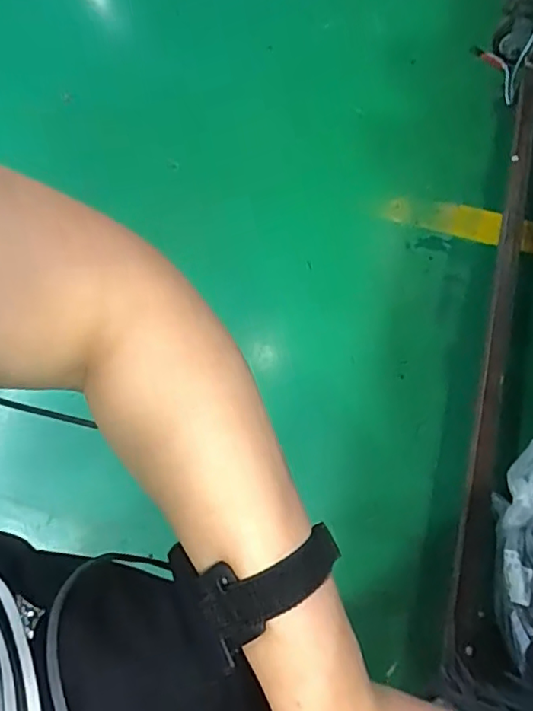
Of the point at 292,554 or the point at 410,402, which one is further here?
the point at 410,402

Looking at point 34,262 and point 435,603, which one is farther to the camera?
point 435,603

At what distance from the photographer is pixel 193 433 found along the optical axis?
24.6 cm

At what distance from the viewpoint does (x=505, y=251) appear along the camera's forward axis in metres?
0.987

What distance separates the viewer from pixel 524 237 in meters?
1.028

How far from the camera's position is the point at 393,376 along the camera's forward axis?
93.6 centimetres

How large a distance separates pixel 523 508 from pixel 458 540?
9.7 centimetres

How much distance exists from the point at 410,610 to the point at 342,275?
0.551 m

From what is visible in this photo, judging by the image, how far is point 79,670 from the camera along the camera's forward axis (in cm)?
34.9

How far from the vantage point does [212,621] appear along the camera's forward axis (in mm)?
255

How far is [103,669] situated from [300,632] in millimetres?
173

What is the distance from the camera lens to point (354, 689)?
0.819 feet

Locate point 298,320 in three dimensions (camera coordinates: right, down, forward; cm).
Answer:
(6.0, -6.4, 103.8)

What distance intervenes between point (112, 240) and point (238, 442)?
0.336ft

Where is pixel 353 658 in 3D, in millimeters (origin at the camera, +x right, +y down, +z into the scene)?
(40, 138, 255)

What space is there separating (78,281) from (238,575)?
0.463 feet

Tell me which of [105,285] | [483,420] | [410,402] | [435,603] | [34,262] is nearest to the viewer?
[34,262]

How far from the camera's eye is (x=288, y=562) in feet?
0.815

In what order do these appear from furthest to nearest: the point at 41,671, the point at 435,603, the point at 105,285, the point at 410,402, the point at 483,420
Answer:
the point at 410,402, the point at 483,420, the point at 435,603, the point at 41,671, the point at 105,285

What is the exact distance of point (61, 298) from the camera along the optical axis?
22.0 centimetres

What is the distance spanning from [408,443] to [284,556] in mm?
683

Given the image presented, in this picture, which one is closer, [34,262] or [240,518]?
[34,262]

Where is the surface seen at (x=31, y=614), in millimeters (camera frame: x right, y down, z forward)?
(-151, 167, 373)
